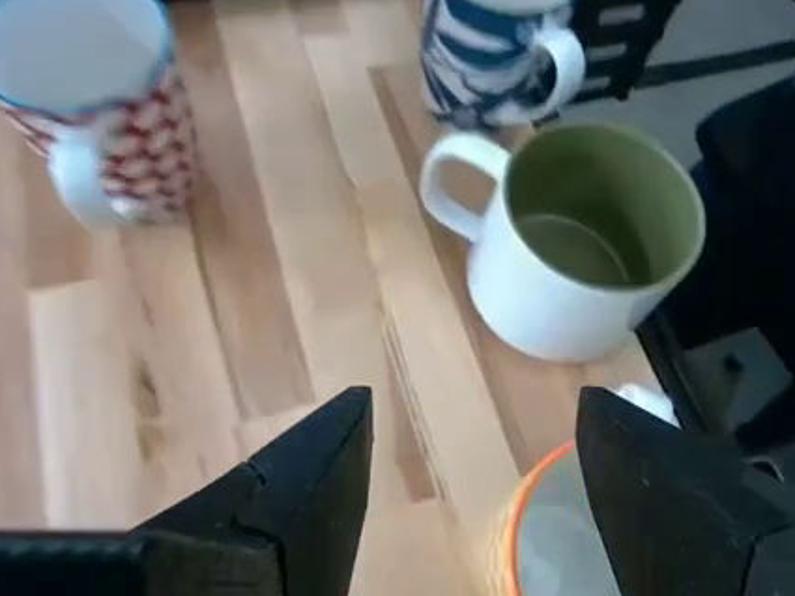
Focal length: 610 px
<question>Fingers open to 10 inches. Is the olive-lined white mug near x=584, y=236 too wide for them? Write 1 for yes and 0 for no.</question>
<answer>0</answer>
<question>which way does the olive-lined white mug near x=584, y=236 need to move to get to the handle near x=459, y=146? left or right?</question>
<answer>Left.</answer>
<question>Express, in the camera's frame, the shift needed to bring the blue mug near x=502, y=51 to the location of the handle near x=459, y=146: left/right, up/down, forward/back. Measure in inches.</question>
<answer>Left: 0.9 inches; down: 2.2 inches; back: 1.0 inches.</answer>
